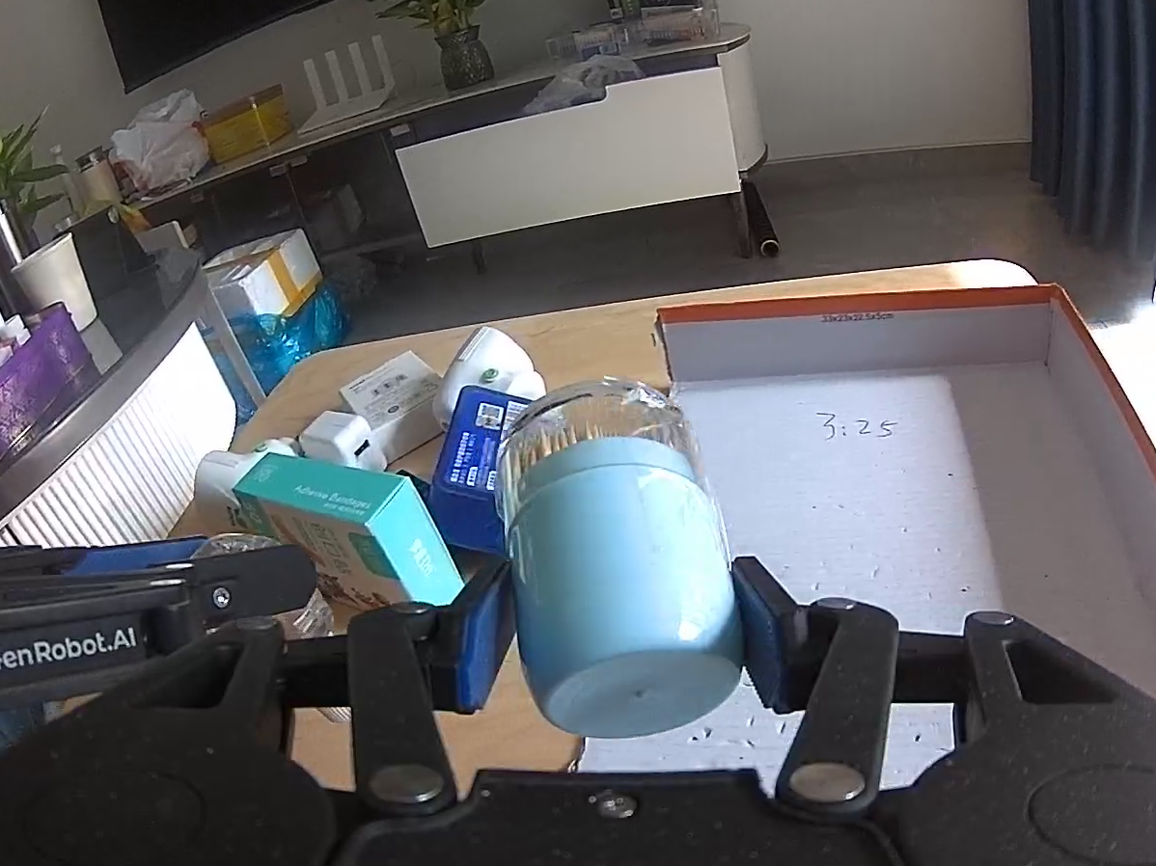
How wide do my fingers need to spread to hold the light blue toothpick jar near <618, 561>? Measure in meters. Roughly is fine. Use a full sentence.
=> Edge to edge, the light blue toothpick jar near <618, 561> spans 0.04 m.
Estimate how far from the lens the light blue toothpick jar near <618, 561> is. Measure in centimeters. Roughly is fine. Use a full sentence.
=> The camera is separated from the light blue toothpick jar near <618, 561> by 11 cm.
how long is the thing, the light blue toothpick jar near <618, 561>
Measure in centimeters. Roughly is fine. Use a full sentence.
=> The longest visible dimension of the light blue toothpick jar near <618, 561> is 7 cm.
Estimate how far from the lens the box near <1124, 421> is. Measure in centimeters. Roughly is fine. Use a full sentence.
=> The range from the camera to the box near <1124, 421> is 25 cm.
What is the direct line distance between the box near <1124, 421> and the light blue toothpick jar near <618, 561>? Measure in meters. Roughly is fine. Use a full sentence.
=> Taking depth into account, the box near <1124, 421> and the light blue toothpick jar near <618, 561> are 0.25 m apart.
